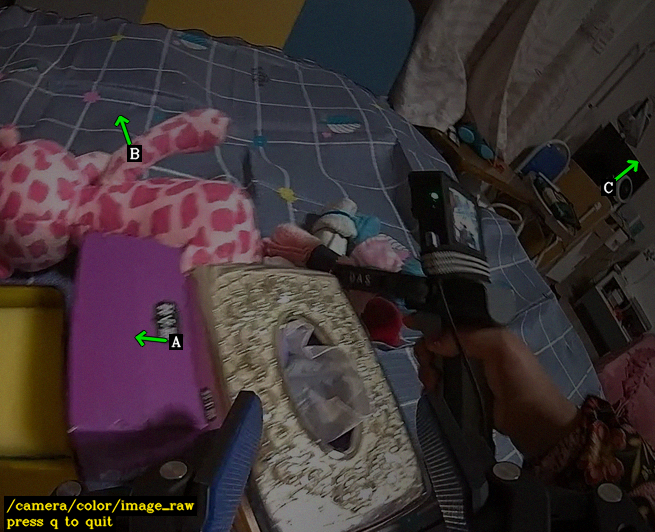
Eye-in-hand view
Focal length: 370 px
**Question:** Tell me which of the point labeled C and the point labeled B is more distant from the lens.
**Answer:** Probably the point labeled C.

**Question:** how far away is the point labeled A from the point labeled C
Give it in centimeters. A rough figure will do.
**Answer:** approx 300 centimeters

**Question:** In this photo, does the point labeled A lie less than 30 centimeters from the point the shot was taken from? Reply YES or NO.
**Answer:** YES

